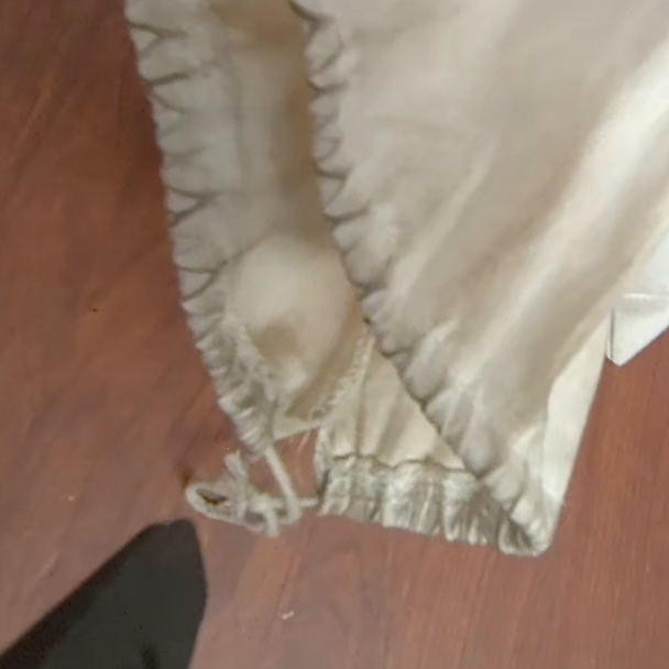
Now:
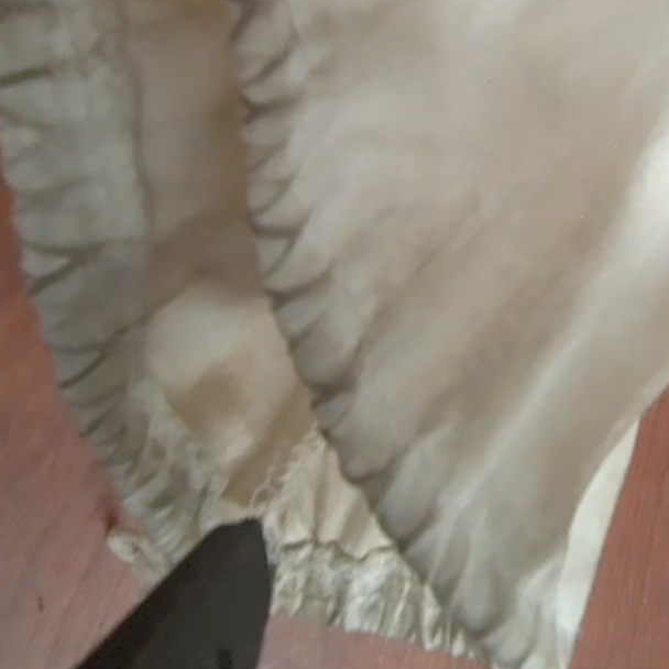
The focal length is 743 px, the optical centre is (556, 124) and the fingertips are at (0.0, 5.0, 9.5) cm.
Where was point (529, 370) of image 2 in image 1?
[512, 287]
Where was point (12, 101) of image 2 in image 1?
[165, 94]
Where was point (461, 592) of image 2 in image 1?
[467, 441]
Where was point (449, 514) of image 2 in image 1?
[457, 385]
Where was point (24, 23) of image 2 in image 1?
[170, 45]
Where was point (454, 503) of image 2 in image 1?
[461, 378]
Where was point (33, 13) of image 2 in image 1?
[175, 39]
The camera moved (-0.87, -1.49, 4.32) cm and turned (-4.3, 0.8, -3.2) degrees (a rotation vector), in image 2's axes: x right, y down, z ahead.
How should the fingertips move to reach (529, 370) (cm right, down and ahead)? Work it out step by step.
In image 1: (512, 287)
Lens distortion: small
Without the rotation = (512, 287) rotated by (4.3, -0.8, 3.2) degrees = (495, 227)
Parallax in y = 227 - 370 = -143 px
Pixels from centre = 227 - 124 = 103 px
Depth = (focal length * move down - pixels from centre * move ahead) / parallax = (743 * (-1.49) - 103 * 4.32) / (-143) = (-1107.07 - 444.96) / (-143) = -1552.03 / (-143) = 10.9 cm
Right of the camera ~ -0.4 cm
Down from the camera ~ 3.4 cm
Offset = (right, down, depth) - fingertips = (-0.4, 3.4, 10.9) - (0.0, 5.0, 9.5) = (-0.4, -1.6, 1.4) cm
Would the fingertips close on that exact spot? no
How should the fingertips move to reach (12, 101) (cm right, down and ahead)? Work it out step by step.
In image 1: (165, 94)
Lens distortion: small
Without the rotation = (165, 94) rotated by (4.3, -0.8, 3.2) degrees = (153, 15)
Parallax in x = 153 - 12 = 141 px
Pixels from centre = 153 - 556 = -403 px
Depth = (focal length * move right - pixels from centre * move ahead) / parallax = (743 * (-0.87) - (-403) * 4.32) / 141 = (-646.41 - (-1740.96)) / 141 = 1094.55 / 141 = 7.8 cm
Right of the camera = (x - centre x) * depth / focal length = (12 - 556) * 7.8 / 743 = -5.7 cm
Down from the camera = (y - centre y) * depth / focal length = (101 - 124) * 7.8 / 743 = -0.2 cm
Offset = (right, down, depth) - fingertips = (-5.7, -0.2, 7.8) - (0.0, 5.0, 9.5) = (-5.7, -5.2, -1.7) cm
Would the fingertips close on that exact spot? no
